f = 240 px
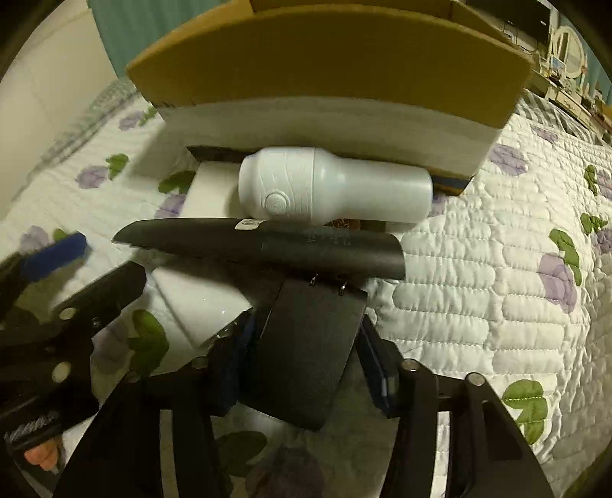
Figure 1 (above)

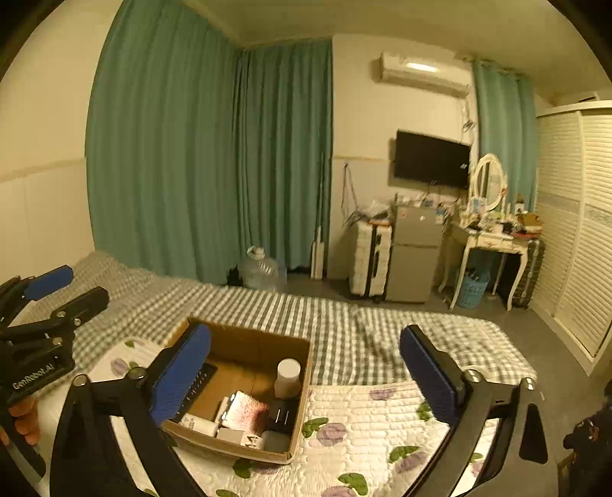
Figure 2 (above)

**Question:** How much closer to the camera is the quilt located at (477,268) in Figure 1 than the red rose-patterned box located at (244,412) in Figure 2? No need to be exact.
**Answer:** 8 inches

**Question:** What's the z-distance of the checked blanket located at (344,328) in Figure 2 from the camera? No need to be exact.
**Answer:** 20 inches

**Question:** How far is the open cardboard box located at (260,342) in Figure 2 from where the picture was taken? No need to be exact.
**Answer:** 14 inches

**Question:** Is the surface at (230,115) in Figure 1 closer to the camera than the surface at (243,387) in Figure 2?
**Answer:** yep

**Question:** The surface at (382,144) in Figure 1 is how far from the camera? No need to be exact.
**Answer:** 4 inches

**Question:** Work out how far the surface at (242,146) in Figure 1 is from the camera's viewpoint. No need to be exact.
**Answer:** 5 inches

